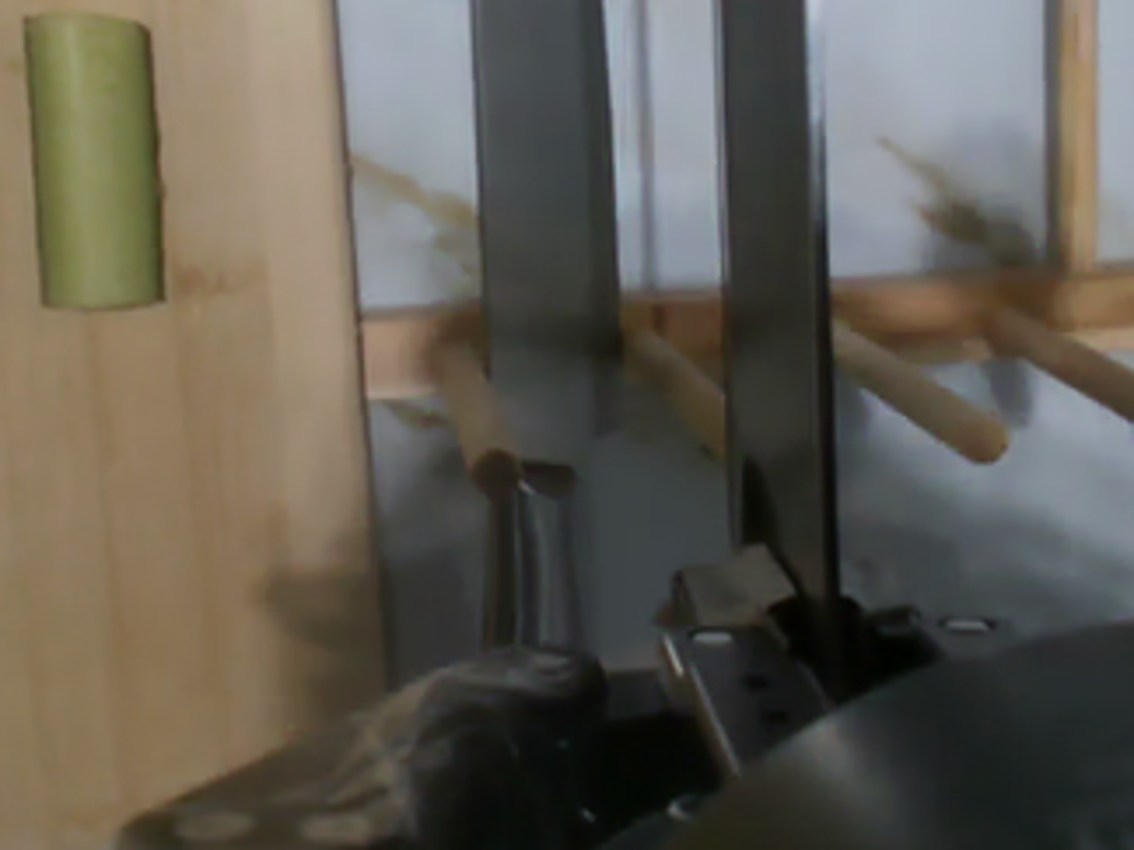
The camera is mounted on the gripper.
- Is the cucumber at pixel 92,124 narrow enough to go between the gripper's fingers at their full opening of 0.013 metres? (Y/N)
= N
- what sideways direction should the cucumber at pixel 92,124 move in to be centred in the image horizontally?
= right
